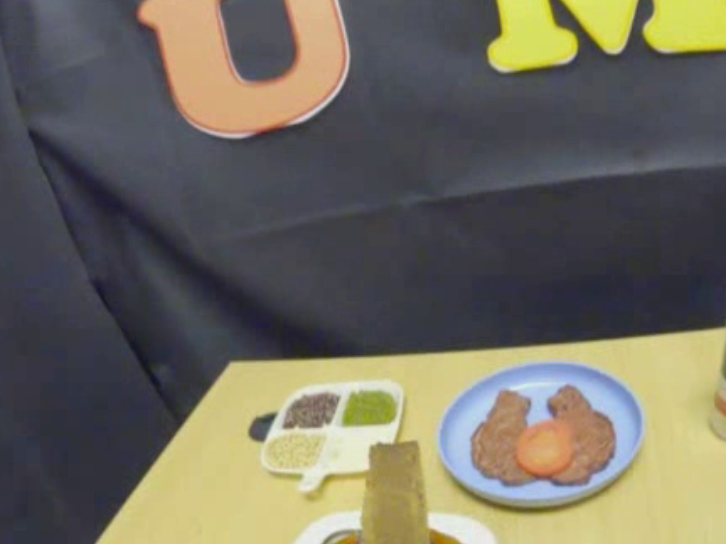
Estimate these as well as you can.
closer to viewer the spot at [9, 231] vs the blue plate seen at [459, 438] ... The blue plate seen at [459, 438]
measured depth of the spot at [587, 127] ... 64.9 cm
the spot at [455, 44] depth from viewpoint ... 64.9 cm
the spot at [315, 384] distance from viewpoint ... 71.2 cm
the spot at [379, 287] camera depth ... 82.3 cm
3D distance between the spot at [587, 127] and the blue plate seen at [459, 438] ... 47.7 cm
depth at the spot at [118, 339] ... 91.7 cm
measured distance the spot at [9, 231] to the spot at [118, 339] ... 30.9 cm
